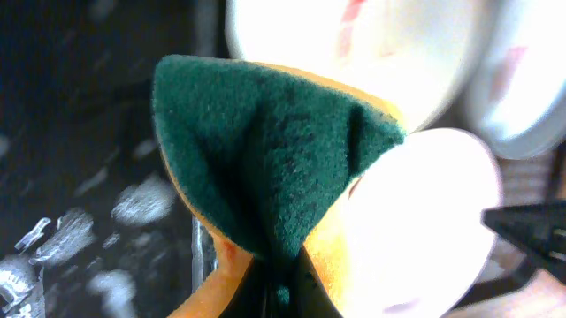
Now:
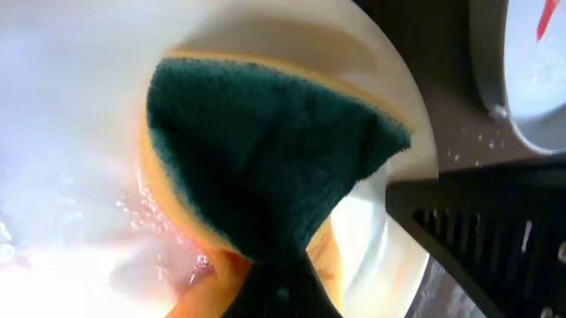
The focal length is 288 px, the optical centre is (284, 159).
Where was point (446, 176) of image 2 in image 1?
moved
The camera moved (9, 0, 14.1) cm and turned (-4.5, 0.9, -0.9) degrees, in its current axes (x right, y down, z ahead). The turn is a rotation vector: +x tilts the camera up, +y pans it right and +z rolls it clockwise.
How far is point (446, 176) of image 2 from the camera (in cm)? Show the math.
Match in image 1: it moved, so can't triangulate
Depth by eye ≈ 10.3 cm
